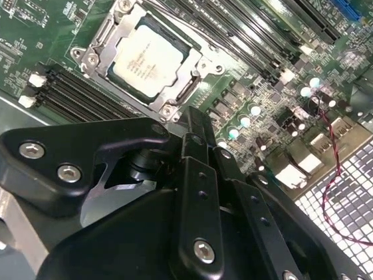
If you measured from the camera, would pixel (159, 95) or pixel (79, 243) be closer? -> pixel (79, 243)
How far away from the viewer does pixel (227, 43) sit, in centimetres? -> 19.8 centimeters
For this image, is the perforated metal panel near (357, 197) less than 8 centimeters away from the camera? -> nope
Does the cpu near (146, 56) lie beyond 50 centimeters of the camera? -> nope
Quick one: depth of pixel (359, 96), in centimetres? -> 22.0 centimeters
